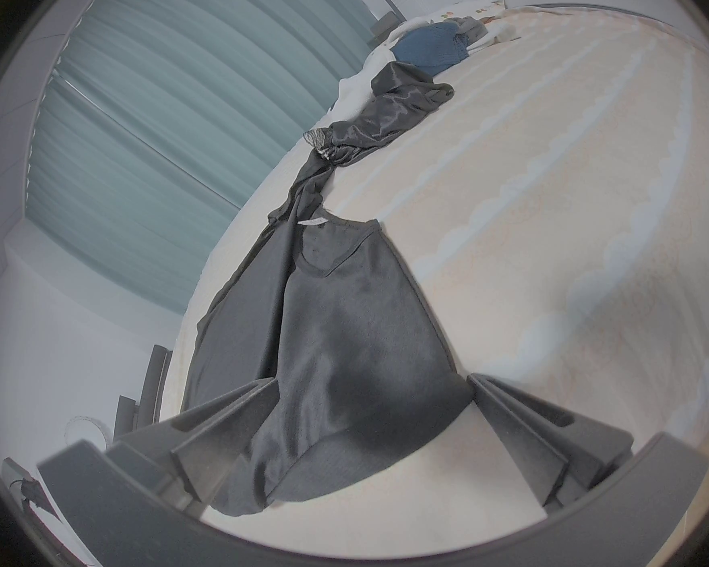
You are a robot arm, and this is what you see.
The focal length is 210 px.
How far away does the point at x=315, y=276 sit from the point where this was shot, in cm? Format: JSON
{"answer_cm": 19.8}
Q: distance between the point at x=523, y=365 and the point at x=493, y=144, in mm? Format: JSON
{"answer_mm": 165}
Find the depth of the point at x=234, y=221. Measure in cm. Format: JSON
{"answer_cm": 112.9}
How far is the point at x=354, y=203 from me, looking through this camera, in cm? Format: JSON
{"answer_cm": 22.4}
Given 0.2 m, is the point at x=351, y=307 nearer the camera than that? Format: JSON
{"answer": true}
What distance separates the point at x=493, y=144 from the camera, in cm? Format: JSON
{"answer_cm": 12.7}
